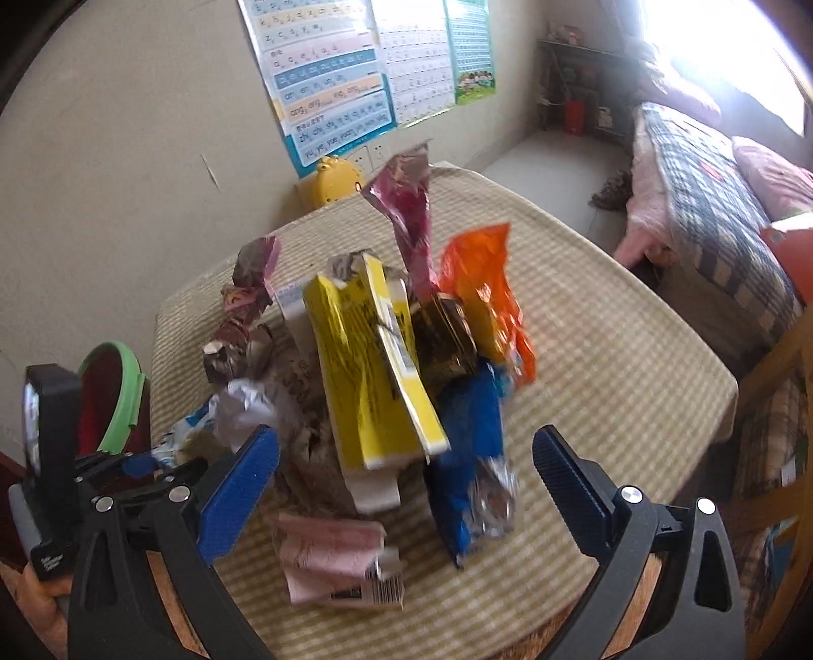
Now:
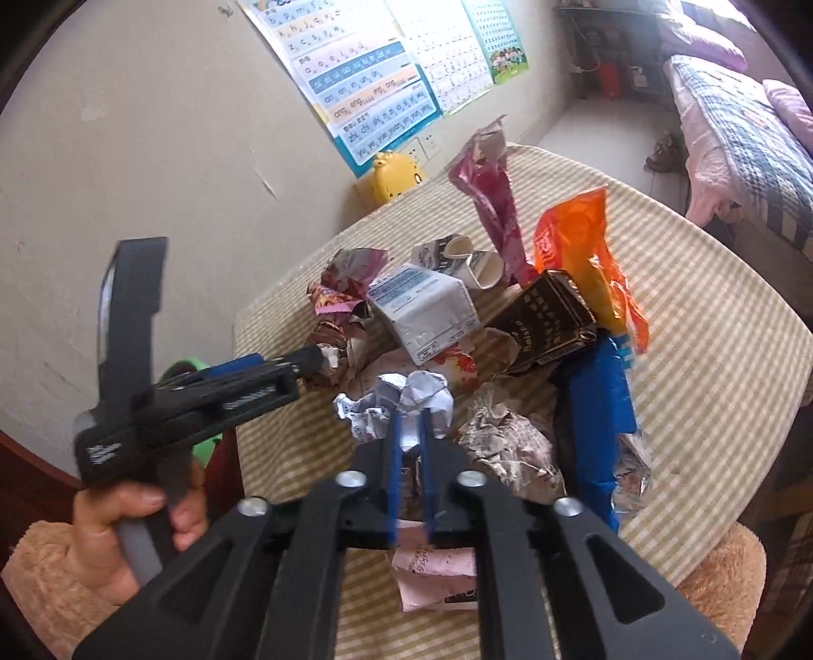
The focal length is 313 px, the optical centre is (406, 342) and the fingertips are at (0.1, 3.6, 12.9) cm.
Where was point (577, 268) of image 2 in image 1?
[469, 296]
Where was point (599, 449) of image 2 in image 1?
[459, 468]
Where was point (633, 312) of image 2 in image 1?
[522, 343]
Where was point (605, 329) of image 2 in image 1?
[485, 358]
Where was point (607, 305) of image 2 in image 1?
[490, 336]
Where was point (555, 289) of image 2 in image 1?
[442, 314]
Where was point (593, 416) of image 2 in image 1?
[462, 437]
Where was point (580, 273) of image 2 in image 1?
[470, 301]
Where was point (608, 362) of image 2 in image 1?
[483, 389]
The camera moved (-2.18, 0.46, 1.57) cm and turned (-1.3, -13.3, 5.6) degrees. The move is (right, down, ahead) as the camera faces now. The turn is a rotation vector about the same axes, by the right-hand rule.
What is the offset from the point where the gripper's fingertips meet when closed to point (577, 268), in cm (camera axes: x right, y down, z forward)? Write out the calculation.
In image 1: (469, 296)
Lens distortion: too large to triangulate
Depth ≈ 16.3 cm
Right of the camera ≈ 10.2 cm
Down from the camera ≈ -4.4 cm
From the fingertips = (right, down, depth) - fingertips = (10.2, -4.4, 16.3) - (0.1, 3.6, 12.9) = (10.1, -8.0, 3.4) cm
Between the fingers? no
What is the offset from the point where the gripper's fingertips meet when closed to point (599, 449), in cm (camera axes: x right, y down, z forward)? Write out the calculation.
In image 1: (459, 468)
Lens distortion: too large to triangulate
Depth ≈ 12.7 cm
Right of the camera ≈ 9.6 cm
Down from the camera ≈ 5.3 cm
From the fingertips = (right, down, depth) - fingertips = (9.6, 5.3, 12.7) - (0.1, 3.6, 12.9) = (9.5, 1.7, -0.2) cm
Between the fingers? no
